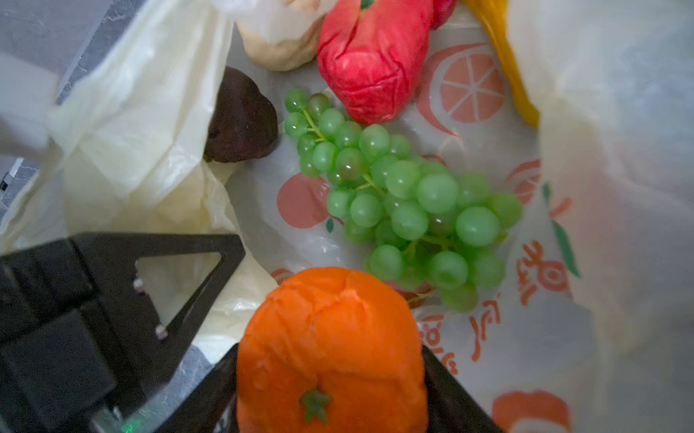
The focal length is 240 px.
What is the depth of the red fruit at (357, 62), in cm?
13.7
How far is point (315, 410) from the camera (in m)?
0.068
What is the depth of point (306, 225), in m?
0.184
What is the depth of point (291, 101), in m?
0.178
